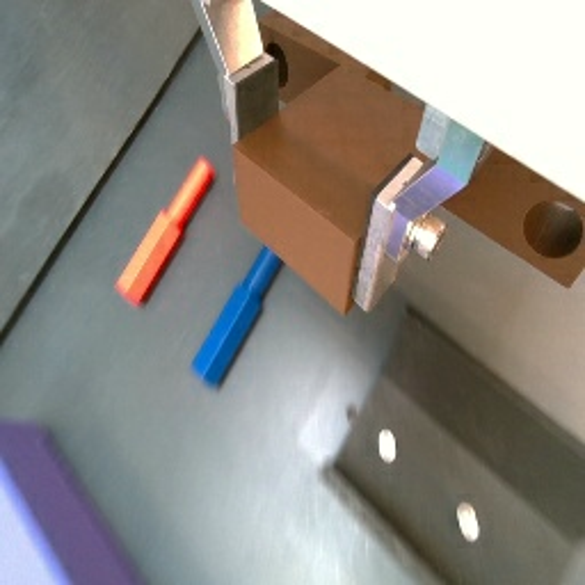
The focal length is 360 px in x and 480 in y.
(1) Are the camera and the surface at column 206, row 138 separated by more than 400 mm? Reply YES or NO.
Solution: NO
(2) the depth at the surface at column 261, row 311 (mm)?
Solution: 263
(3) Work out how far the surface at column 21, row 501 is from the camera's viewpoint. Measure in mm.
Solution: 213
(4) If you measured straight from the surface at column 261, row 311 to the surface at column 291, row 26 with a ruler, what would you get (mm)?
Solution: 141
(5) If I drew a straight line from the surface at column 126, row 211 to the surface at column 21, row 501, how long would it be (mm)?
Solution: 182
